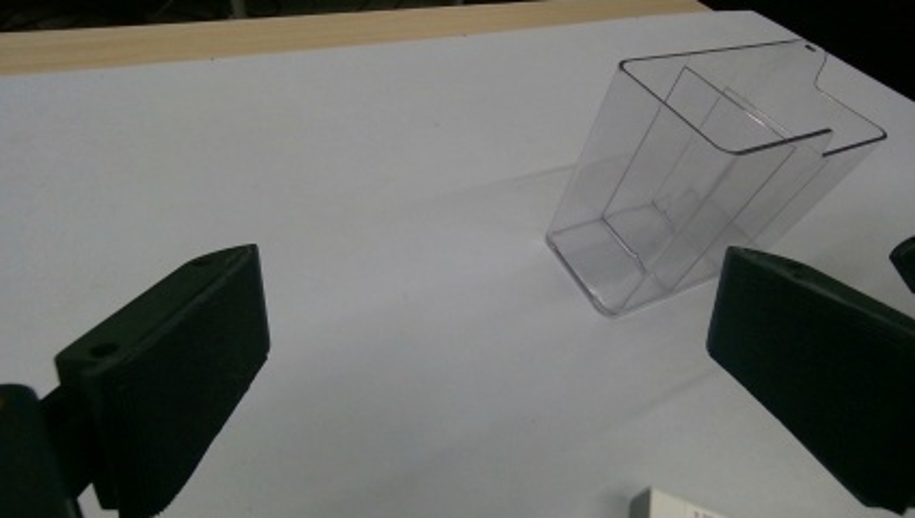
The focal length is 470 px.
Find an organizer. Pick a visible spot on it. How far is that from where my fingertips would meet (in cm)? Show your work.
Where the fingertips would meet: at (499, 267), depth ≈ 11.2 cm
Organizer: at (700, 171), depth ≈ 16.5 cm
Forward = object depth - fingertip depth = 16.5 - 11.2 = 5.3 cm
Right of the fingertips ≈ 7.6 cm
Down from the fingertips ≈ -3.3 cm
Distance = √(forward² + right² + down²) = √(5.3² + 7.6² + (-3.3)²) = 9.8 cm
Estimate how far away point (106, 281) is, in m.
0.203
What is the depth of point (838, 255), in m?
0.293
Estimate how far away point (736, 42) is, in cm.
48.6
